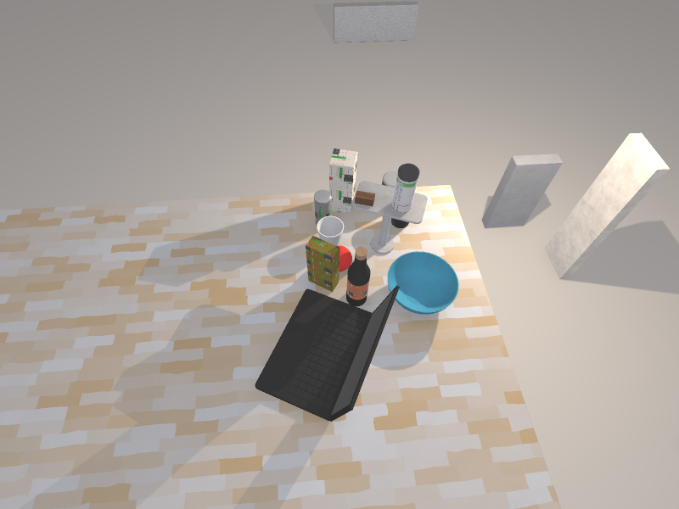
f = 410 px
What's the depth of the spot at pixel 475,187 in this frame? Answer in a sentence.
From the viewpoint of this photo, the spot at pixel 475,187 is 275 centimeters away.
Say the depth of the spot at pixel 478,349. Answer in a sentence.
Judging by eye, the spot at pixel 478,349 is 110 centimeters from the camera.
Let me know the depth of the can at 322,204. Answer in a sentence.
The can at 322,204 appears at a camera distance of 122 centimeters.
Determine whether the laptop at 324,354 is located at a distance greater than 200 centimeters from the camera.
no
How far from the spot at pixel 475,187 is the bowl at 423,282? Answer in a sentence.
Measured point to point, the bowl at 423,282 and the spot at pixel 475,187 are 177 centimeters apart.
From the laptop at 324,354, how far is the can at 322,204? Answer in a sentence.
As the crow flies, the laptop at 324,354 to the can at 322,204 is 44 centimeters.
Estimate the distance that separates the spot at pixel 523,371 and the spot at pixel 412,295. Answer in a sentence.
Measured in 3D, the distance from the spot at pixel 523,371 to the spot at pixel 412,295 is 120 centimeters.
